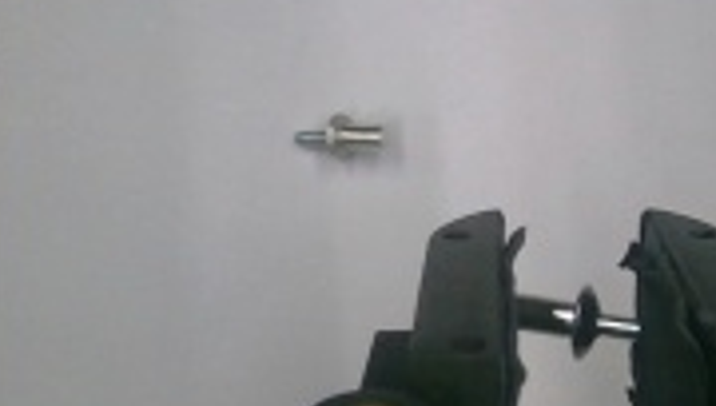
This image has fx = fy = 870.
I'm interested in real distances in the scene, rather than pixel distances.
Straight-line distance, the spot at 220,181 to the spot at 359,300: 3.7 centimetres.
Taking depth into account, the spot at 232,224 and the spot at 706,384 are 11.9 centimetres apart.
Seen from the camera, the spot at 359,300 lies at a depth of 16.9 centimetres.
